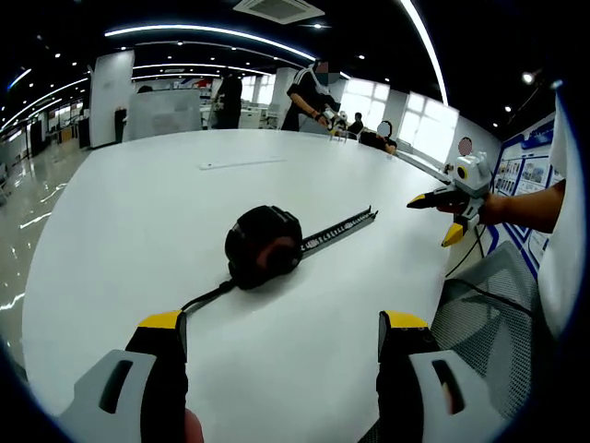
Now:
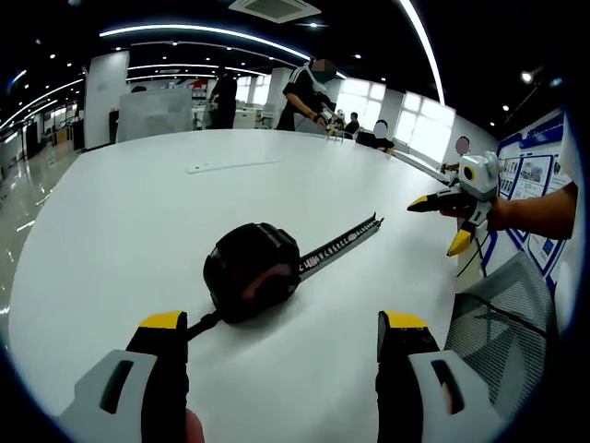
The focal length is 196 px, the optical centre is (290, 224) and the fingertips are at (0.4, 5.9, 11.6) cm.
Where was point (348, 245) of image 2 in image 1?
[345, 232]
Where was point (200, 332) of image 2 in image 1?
[216, 298]
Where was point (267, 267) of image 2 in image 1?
[276, 237]
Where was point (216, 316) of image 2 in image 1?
[232, 283]
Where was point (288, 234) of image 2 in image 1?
[292, 215]
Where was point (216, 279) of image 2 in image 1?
[235, 247]
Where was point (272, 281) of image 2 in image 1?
[279, 251]
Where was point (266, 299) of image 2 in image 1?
[274, 268]
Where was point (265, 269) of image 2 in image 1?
[274, 239]
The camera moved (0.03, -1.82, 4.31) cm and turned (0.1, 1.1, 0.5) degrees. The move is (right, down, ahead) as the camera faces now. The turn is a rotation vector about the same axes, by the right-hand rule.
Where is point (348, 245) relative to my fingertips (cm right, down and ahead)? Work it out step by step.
Match in image 1: (345, 232)
Lens distortion: too large to triangulate
Estimated depth ~ 29.4 cm
Right of the camera ~ 9.0 cm
Down from the camera ~ 3.3 cm
Offset = (right, down, depth) - fingertips = (9.0, 3.3, 29.4) - (0.4, 5.9, 11.6) = (8.6, -2.6, 17.8) cm
Between the fingers? no
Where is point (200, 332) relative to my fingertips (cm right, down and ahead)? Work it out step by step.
Match in image 1: (216, 298)
Lens distortion: too large to triangulate
Estimated depth ~ 14.4 cm
Right of the camera ~ -8.2 cm
Down from the camera ~ 9.8 cm
Offset = (right, down, depth) - fingertips = (-8.2, 9.8, 14.4) - (0.4, 5.9, 11.6) = (-8.6, 3.9, 2.8) cm
Between the fingers? no
